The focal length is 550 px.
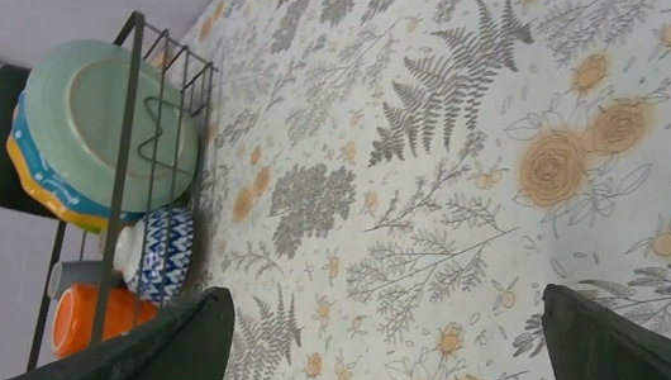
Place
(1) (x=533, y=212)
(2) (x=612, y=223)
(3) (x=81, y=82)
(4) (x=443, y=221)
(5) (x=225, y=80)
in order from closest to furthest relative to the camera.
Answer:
(2) (x=612, y=223), (1) (x=533, y=212), (4) (x=443, y=221), (3) (x=81, y=82), (5) (x=225, y=80)

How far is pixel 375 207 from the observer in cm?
41.3

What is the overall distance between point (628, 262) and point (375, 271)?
7.29 inches

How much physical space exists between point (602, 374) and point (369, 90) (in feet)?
1.24

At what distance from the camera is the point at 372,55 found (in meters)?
0.47

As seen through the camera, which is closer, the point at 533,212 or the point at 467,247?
the point at 533,212

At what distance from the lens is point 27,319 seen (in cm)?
85.2

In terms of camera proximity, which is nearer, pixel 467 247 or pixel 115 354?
pixel 115 354

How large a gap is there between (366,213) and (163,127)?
33.4 centimetres

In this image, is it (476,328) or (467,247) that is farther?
(467,247)

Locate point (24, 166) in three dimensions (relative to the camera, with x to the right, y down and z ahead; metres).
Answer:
(-0.324, -0.023, 0.608)

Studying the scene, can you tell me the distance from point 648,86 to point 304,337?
0.31m

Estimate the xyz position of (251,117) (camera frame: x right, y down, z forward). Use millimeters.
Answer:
(-92, -80, 630)

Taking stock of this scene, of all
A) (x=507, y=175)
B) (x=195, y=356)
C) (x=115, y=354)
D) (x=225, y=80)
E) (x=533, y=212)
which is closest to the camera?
(x=115, y=354)

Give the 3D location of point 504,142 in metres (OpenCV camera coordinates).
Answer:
(0.104, -0.029, 0.329)

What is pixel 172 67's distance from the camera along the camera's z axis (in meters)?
0.90

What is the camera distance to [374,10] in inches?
19.04

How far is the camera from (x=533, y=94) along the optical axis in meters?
0.32

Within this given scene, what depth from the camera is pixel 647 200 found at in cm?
24.8

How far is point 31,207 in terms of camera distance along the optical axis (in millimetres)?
669

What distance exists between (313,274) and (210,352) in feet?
1.06

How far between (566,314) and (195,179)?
630 millimetres

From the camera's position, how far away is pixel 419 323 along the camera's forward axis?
345 millimetres
